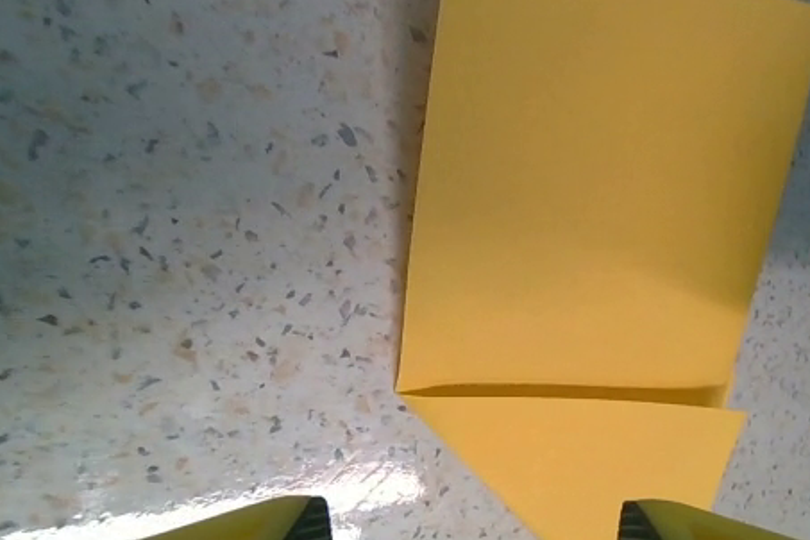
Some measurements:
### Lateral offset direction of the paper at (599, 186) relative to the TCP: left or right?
For the paper, it's right.

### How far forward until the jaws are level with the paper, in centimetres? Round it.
Roughly 8 centimeters.

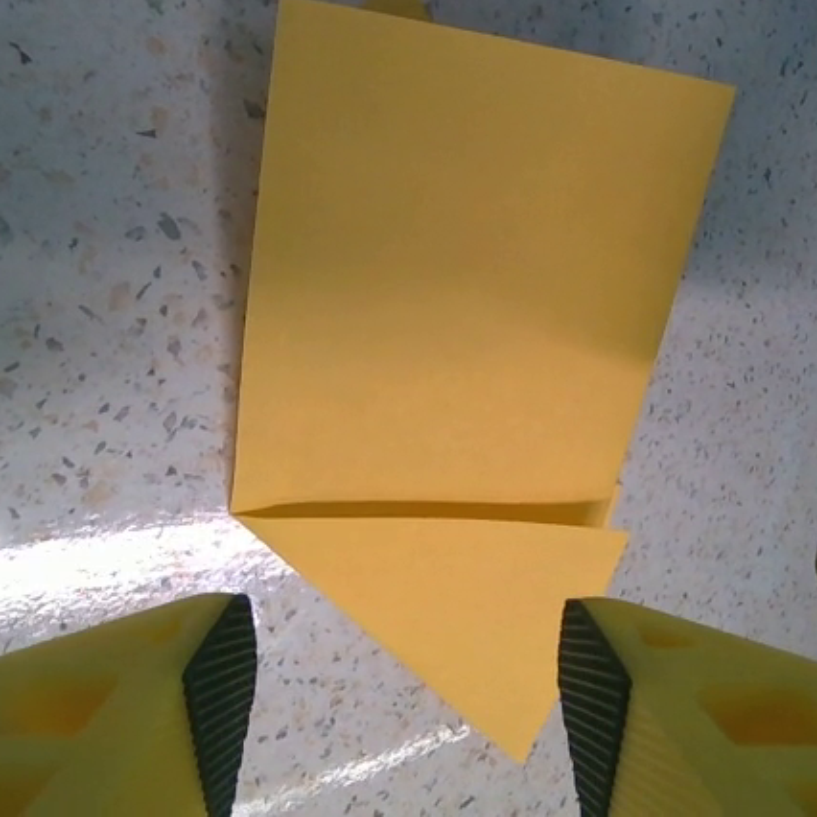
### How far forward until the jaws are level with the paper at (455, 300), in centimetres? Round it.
Roughly 7 centimeters.

